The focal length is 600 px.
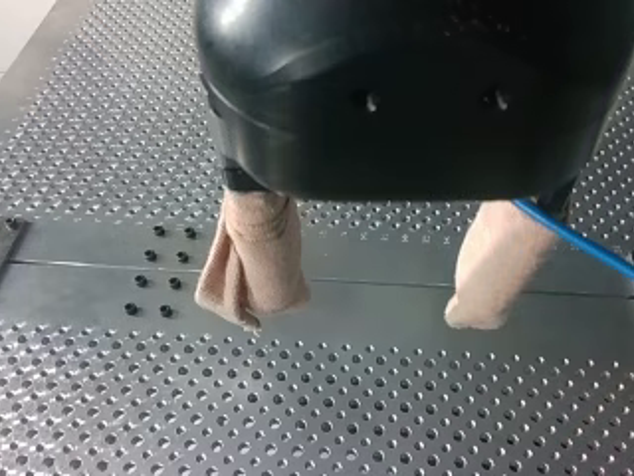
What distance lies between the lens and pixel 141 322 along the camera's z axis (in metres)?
0.521

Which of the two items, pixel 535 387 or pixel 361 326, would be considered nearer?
pixel 535 387

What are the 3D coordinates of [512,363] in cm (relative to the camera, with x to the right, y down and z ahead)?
(15.9, 10.3, 48.2)

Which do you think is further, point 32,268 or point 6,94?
point 6,94

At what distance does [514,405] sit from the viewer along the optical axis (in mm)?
459

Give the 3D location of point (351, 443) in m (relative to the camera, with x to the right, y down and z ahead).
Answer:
(0.026, 0.153, 0.445)

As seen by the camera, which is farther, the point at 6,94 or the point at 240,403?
the point at 6,94

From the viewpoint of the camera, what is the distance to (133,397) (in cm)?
47.6

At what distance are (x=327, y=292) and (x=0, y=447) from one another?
278 millimetres

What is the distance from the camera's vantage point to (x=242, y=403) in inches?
18.47

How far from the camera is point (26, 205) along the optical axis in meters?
0.617

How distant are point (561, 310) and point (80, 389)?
15.93 inches

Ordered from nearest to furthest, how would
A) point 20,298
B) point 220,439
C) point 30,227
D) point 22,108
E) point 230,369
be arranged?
point 220,439
point 230,369
point 20,298
point 30,227
point 22,108

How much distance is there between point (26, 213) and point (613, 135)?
0.622 metres

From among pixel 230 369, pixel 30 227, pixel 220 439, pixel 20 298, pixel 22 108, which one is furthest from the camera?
pixel 22 108

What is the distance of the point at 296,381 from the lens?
479mm

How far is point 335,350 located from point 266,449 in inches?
3.83

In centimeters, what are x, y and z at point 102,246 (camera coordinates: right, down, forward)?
(-20.2, 0.9, 57.9)

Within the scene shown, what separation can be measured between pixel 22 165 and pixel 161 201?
16.3cm

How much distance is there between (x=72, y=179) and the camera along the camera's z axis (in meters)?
0.640

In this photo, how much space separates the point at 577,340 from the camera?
1.623 ft

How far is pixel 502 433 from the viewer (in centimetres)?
44.5

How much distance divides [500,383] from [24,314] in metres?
0.405
